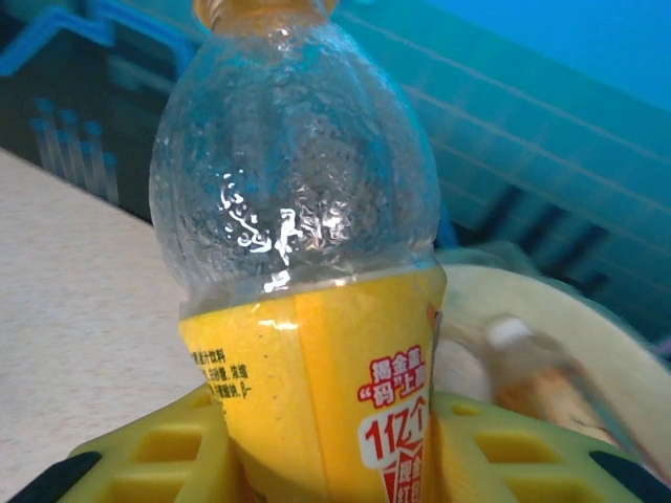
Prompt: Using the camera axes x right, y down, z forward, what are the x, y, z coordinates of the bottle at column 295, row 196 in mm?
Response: (-6, -9, 63)

